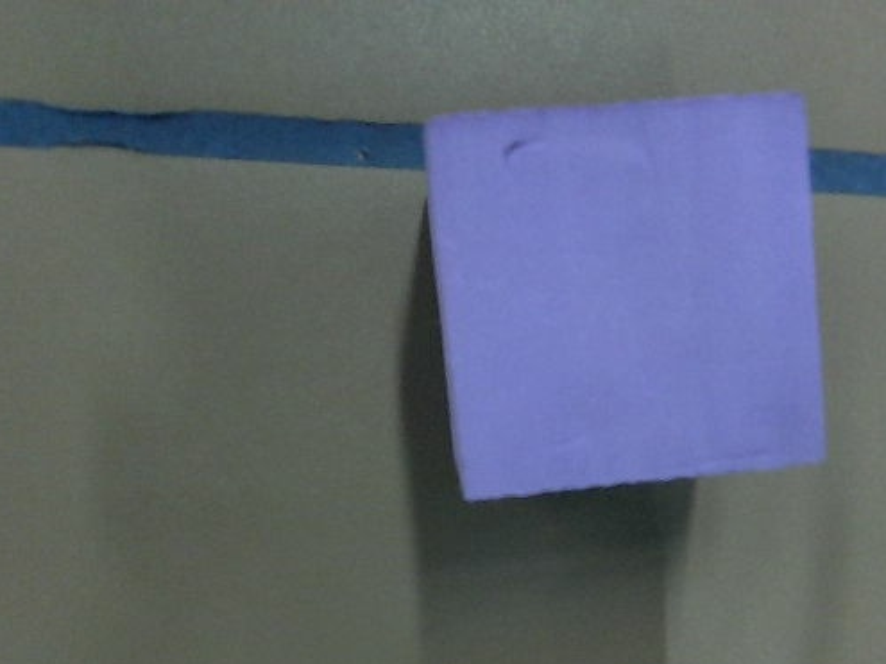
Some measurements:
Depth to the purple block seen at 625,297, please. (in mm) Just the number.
128
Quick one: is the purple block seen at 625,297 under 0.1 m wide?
yes
